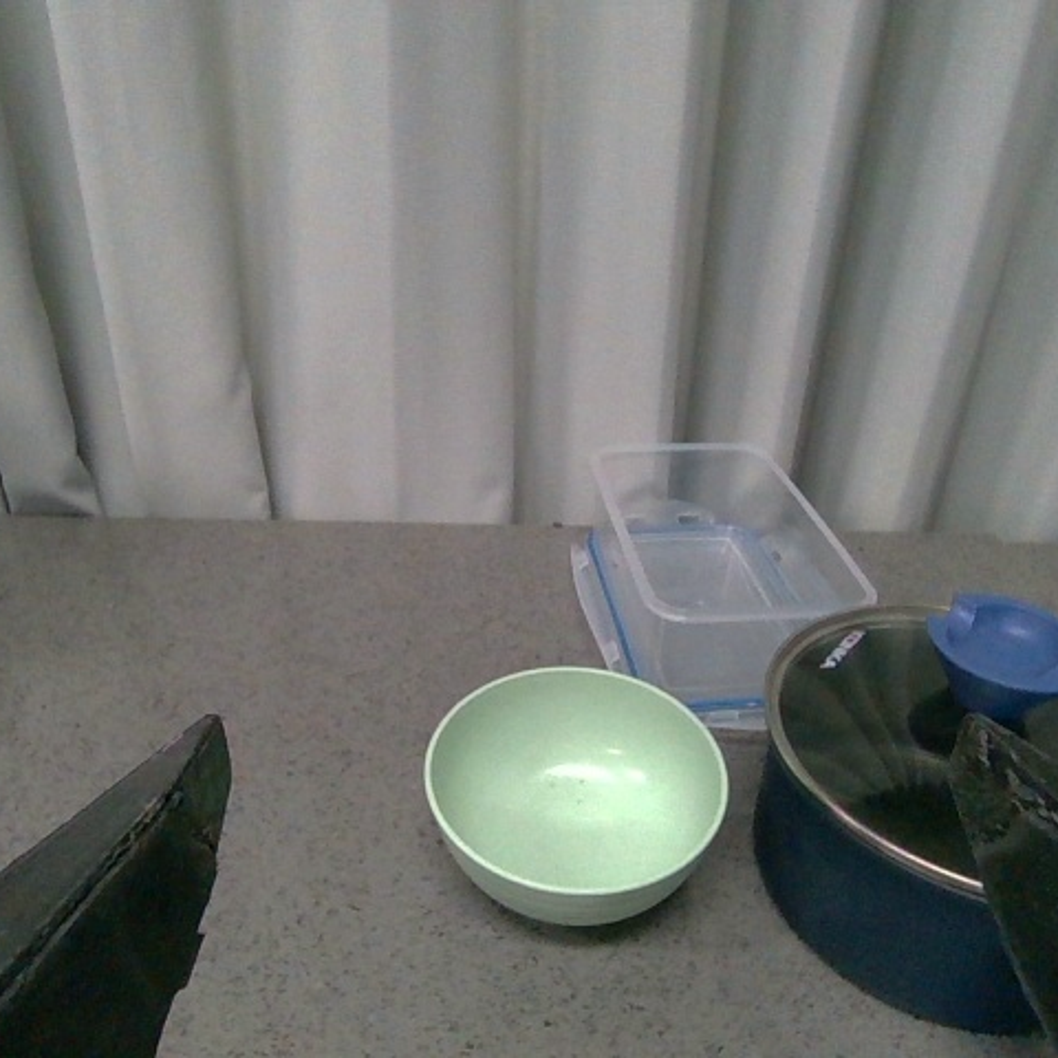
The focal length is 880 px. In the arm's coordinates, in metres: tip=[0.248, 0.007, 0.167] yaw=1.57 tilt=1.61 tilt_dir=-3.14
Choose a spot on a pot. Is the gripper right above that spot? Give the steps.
Pot: at (851, 904)
Spot straight below the gripper: below the image
Gap right in the image ≈ 0.125 m
Gap up in the image ≈ 0.159 m
Image right, in the arm's axes = (cos(yaw), sin(yaw)) = (cos(1.57), sin(1.57)) = (0.001, 1.000)
Image up, in the arm's axes = (-sin(yaw), cos(yaw)) = (-1.000, 0.001)
Move = gap right × image right + gap up × image up = 0.125 × (0.001, 1.000) + 0.159 × (-1.000, 0.001) = (-0.159, 0.125) m
Goal = tip + move = (0.248, 0.007) + (-0.159, 0.125) = (0.089, 0.132) m
Distance to move = √((-0.159)² + 0.125²) = 0.202 m
Lined up (within 0.02 m)? 0.202 ≥ 0.02, so no
